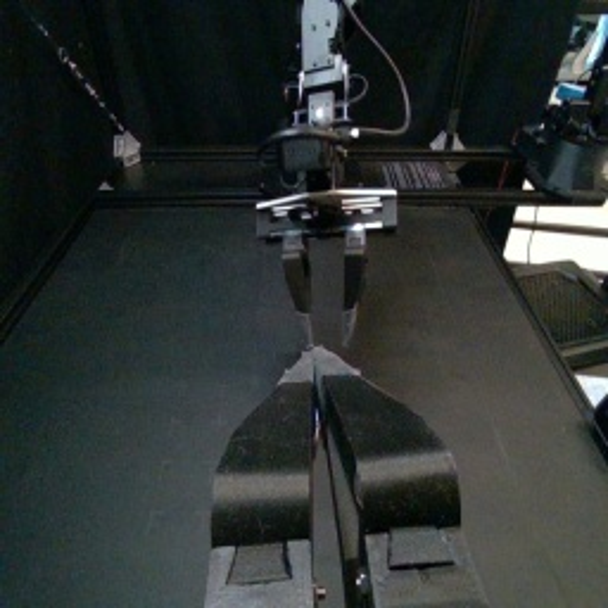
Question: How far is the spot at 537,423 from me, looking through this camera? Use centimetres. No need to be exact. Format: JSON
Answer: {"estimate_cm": 42}

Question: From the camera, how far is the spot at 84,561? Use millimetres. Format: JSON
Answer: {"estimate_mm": 326}

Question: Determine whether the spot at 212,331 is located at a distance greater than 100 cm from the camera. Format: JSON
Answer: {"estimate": false}

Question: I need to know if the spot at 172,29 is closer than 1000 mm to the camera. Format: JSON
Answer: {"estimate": true}

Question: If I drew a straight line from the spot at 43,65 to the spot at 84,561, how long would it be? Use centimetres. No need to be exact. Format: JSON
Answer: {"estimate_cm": 58}

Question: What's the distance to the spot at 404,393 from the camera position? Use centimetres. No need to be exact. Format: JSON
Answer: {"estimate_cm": 44}

